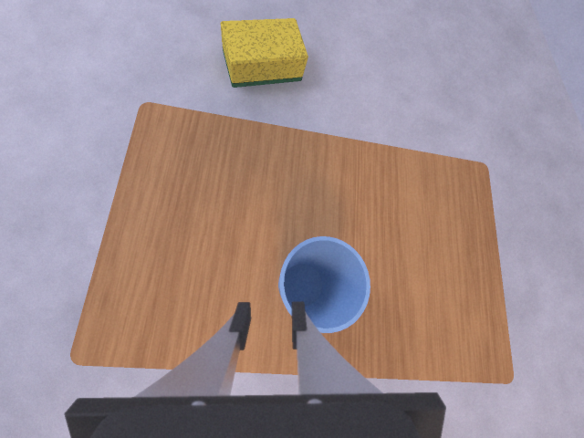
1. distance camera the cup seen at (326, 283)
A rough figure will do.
262 millimetres.
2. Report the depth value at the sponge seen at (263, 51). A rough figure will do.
290 millimetres.
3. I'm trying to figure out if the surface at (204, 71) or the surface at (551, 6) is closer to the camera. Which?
The surface at (204, 71).
